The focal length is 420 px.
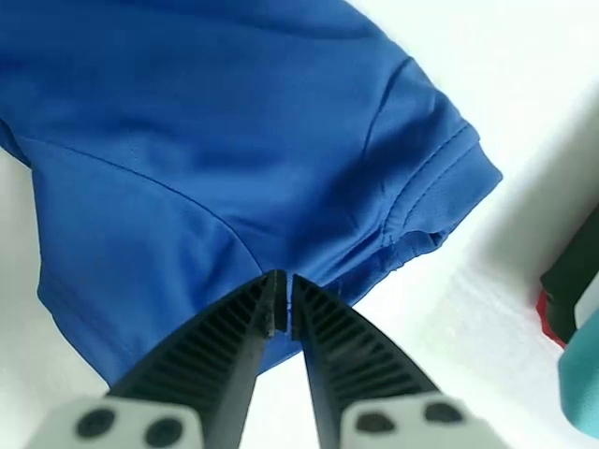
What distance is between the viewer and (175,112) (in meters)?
0.176

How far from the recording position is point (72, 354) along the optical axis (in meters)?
0.209

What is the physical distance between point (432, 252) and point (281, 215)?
0.233 feet

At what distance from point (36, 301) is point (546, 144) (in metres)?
0.250

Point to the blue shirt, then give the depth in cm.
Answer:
[187,140], 17.8 cm

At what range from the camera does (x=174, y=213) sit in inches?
7.27

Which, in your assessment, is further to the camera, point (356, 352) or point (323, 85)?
point (323, 85)

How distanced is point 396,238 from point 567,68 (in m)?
0.107

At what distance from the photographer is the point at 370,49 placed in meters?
0.174

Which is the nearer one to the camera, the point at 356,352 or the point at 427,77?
the point at 356,352

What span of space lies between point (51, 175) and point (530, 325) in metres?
0.237

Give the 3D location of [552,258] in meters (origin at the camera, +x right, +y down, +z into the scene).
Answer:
(0.120, 0.017, 0.209)

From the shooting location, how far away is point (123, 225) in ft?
0.604

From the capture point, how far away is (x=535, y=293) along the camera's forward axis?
213 mm

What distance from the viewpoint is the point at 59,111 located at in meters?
0.173

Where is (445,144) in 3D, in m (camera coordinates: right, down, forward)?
(0.057, -0.033, 0.175)

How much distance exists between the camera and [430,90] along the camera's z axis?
178 mm

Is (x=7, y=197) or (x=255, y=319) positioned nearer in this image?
(x=255, y=319)
